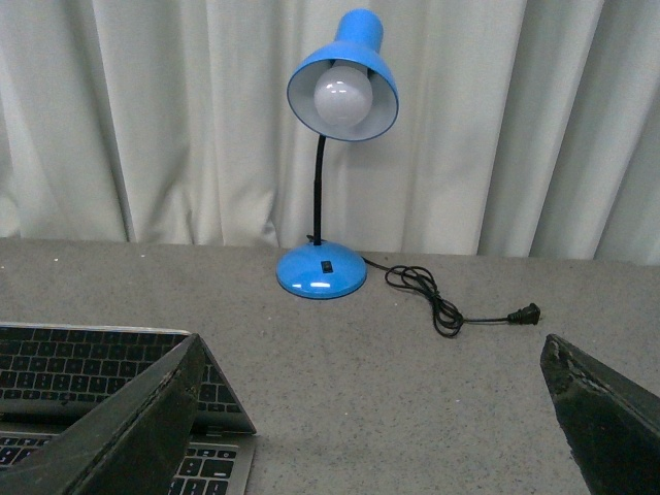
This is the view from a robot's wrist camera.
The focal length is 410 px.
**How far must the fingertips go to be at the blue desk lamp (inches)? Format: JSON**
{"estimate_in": 13.9}

